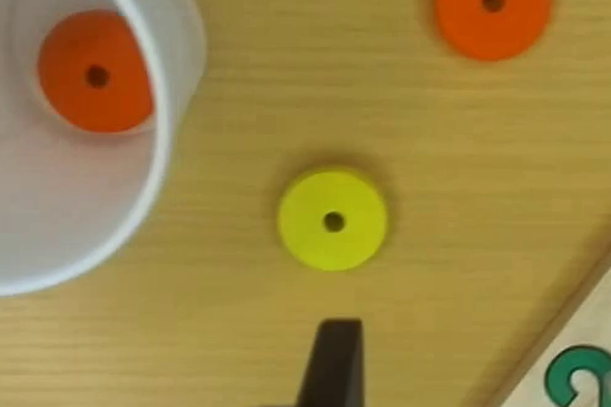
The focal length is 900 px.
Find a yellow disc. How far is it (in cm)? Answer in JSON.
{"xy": [331, 215], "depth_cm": 30.9}
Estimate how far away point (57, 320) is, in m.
0.323
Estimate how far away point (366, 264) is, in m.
0.319
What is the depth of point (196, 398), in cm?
33.5
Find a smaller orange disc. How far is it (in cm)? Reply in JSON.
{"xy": [91, 61], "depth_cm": 27.6}
